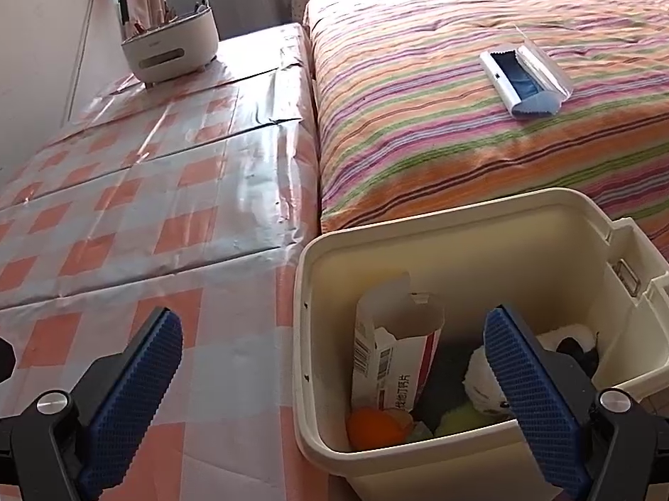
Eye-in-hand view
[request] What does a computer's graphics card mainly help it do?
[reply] Render images and video
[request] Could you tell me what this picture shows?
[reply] A gripper with two blue-padded fingers is over an open cream bin holding a box, an orange ball and a plush toy, beside a checked tablecloth and a striped bedspread.
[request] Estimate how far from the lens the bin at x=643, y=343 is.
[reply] 206mm
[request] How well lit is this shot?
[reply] Fairly well lit, with glare on the tablecloth
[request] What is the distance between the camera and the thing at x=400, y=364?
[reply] 300mm
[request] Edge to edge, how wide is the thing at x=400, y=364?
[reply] 60mm
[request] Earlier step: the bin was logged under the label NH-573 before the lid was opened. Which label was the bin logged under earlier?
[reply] NH-573
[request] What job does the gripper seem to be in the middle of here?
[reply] It seems to be putting items into or taking them out of an open storage bin.
